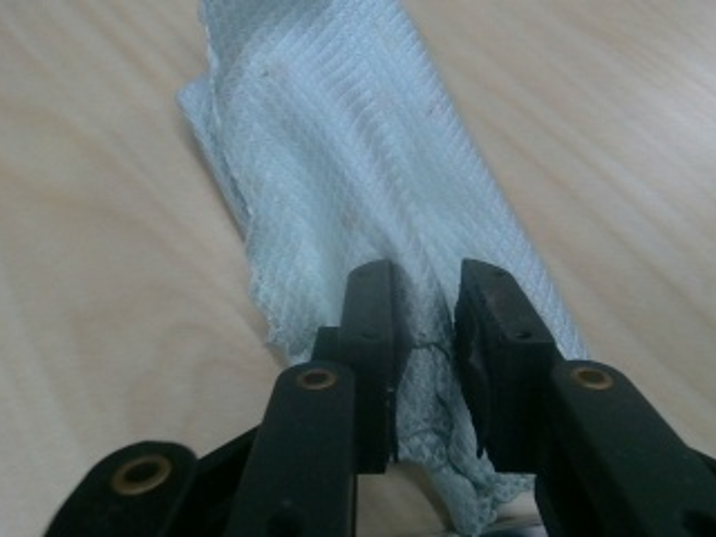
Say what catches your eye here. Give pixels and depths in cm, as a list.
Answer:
- cloth (379, 168): 11.0 cm

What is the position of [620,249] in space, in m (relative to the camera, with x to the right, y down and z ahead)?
(0.070, -0.005, 0.126)

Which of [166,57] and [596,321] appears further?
[166,57]

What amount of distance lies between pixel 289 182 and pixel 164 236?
0.041 metres

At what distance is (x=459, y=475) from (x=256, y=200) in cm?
6.8

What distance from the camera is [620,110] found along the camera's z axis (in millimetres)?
144

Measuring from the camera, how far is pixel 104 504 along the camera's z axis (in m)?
0.054

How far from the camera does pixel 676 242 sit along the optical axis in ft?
0.417

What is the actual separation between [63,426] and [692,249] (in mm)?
161

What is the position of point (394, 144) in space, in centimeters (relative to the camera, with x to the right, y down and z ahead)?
(0.9, -3.0, 11.5)

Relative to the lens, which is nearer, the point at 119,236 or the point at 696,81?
the point at 119,236

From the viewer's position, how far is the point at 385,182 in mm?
109

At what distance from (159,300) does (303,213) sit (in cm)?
4.4

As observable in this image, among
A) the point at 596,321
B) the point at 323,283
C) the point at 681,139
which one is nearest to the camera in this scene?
the point at 323,283

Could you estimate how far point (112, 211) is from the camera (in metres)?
0.130

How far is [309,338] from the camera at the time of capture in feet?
0.308

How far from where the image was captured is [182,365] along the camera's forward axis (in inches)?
4.52

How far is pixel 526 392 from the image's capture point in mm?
72
